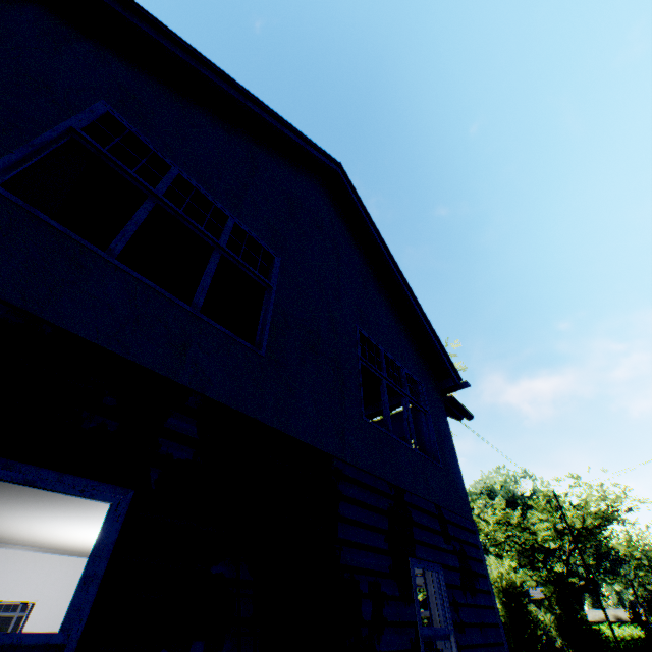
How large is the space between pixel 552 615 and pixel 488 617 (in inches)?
1094

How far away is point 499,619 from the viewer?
5879 millimetres

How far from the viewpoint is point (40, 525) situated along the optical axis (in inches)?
246

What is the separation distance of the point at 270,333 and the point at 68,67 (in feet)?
12.2

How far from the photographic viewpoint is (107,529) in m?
2.14

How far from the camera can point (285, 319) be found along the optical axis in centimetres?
478

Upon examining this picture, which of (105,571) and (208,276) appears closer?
(105,571)

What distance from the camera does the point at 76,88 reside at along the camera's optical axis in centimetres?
359

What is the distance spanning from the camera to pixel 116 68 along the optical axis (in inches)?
168

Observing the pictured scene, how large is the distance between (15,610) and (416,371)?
94.8ft

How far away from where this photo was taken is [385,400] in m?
6.28

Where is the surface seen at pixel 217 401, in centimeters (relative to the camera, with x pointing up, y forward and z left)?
(-75, 324, 108)

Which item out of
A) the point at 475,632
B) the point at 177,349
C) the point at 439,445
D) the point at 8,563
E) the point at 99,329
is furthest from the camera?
the point at 8,563

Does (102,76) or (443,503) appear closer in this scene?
(102,76)

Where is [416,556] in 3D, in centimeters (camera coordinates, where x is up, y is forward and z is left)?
(-335, 474, -131)

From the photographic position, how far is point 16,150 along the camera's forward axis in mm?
2758

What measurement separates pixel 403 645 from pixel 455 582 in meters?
1.99

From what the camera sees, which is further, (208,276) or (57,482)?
(208,276)

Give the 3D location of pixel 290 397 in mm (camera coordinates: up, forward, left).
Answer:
(-907, 4117, 444)

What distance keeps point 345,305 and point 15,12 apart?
18.5ft

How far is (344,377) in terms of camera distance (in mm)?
5379

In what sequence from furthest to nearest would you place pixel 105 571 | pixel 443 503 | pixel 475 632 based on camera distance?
1. pixel 443 503
2. pixel 475 632
3. pixel 105 571

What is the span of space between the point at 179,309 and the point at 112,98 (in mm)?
2871
